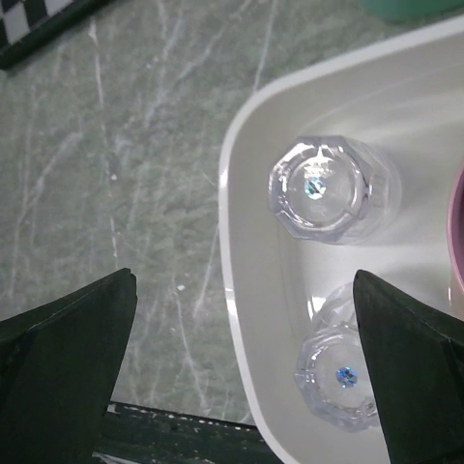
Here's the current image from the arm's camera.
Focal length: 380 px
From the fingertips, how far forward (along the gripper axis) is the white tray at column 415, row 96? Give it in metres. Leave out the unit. 0.163
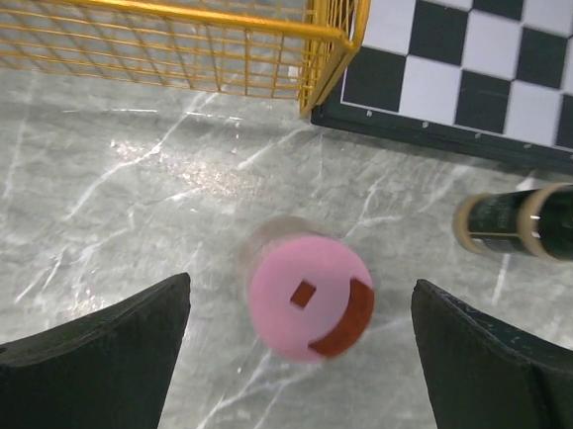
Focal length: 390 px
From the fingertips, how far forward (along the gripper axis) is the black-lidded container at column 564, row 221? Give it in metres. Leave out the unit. 0.032
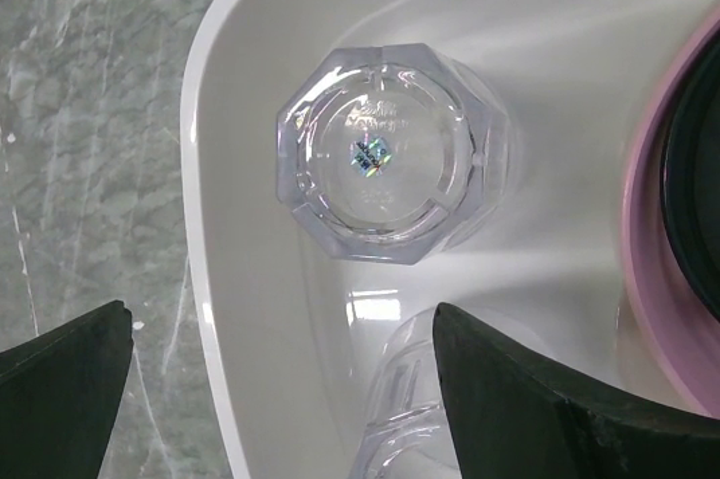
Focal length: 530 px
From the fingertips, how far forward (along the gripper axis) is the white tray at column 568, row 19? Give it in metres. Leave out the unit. 0.118
